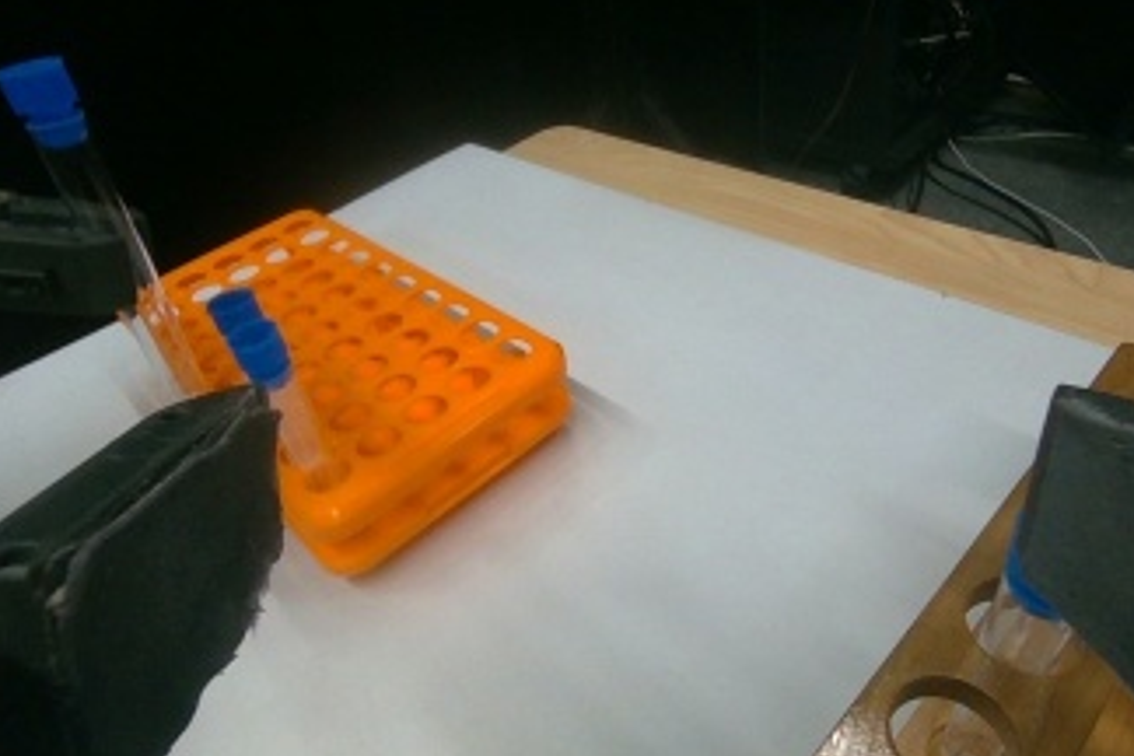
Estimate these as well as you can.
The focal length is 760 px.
Compared with the orange rack at (428, 376), the blue cap at (36, 85) is, in distance from the camera, closer.
With respect to the blue cap at (36, 85), the orange rack at (428, 376) is positioned to the right in the frame.
The way the orange rack at (428, 376) must go, vertically in the frame, to land at the blue cap at (36, 85) is up.
